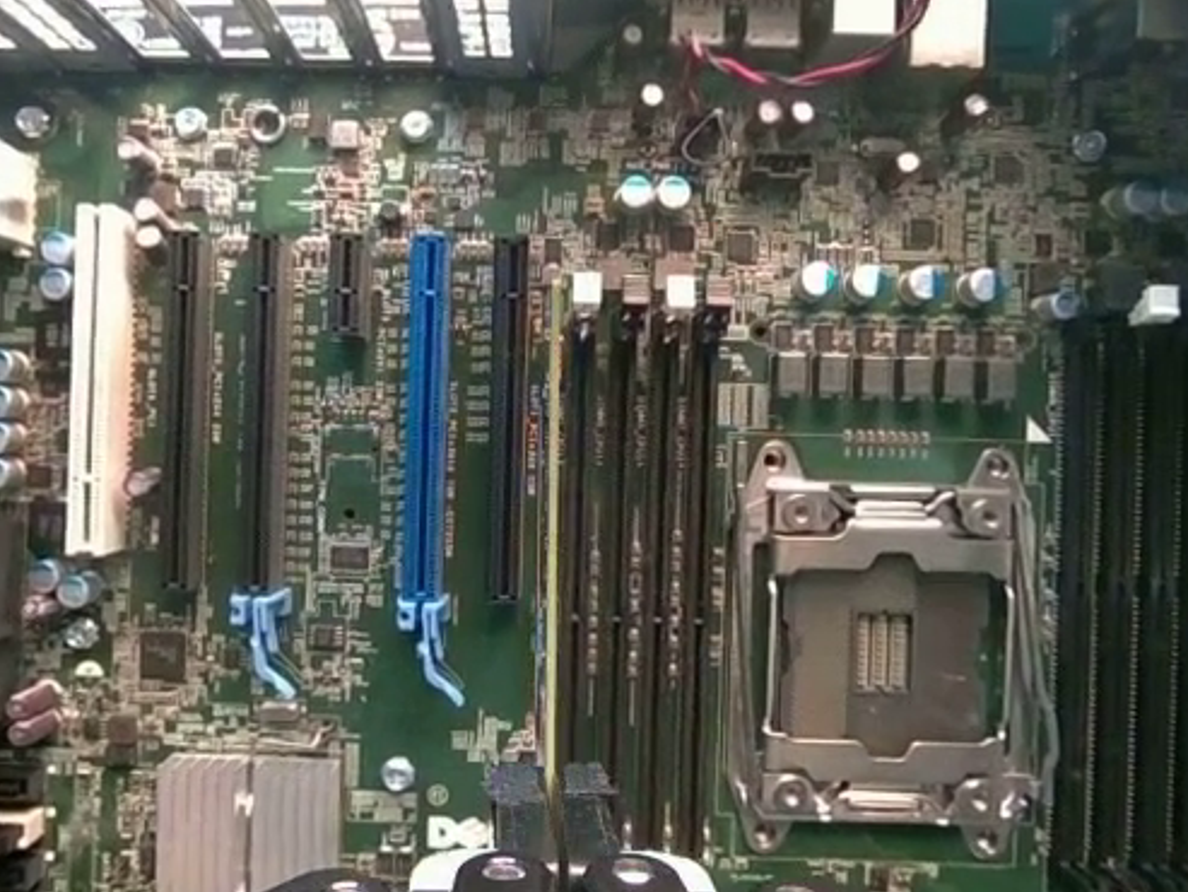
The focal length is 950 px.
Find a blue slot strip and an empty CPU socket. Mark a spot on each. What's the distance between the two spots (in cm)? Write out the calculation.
Blue slot strip: pixel (425, 439), depth ~ 23.7 cm
Empty CPU socket: pixel (885, 644), depth ~ 24.0 cm
Offset in the image plane ~ 12.8 cm
Depth offset = 24.0 - 23.7 = 0.3 cm
Straight-line distance = sqrt(offset in the image plane**2 + depth offset**2) = sqrt(12.8**2 + 0.3**2) = 12.8 cm
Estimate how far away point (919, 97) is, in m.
0.240
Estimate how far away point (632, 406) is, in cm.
24.2
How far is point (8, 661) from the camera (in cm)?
23.8
